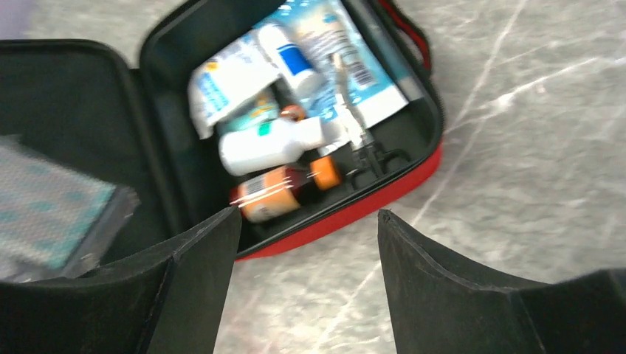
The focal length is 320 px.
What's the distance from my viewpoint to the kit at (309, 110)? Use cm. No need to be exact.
33 cm
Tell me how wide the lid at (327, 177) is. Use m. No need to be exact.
0.02 m
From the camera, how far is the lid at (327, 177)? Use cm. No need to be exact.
28 cm
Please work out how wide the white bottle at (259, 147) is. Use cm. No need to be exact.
4 cm
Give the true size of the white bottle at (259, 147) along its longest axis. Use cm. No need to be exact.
10 cm
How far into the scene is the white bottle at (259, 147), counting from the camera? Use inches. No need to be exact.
12 in
